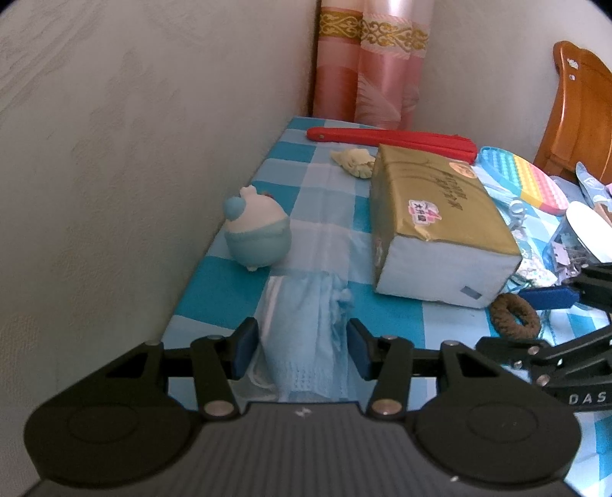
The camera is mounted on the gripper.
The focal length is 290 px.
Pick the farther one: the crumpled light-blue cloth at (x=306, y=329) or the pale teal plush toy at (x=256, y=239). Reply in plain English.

Looks like the pale teal plush toy.

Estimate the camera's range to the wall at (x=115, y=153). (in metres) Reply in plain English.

Its depth is about 0.097 meters.

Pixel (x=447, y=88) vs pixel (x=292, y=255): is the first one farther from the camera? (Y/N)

Y

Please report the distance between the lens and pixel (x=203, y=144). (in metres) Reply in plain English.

About 0.176 meters.

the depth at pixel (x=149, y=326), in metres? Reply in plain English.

Maybe 0.148 meters.

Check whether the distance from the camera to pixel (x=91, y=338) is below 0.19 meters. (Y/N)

Y

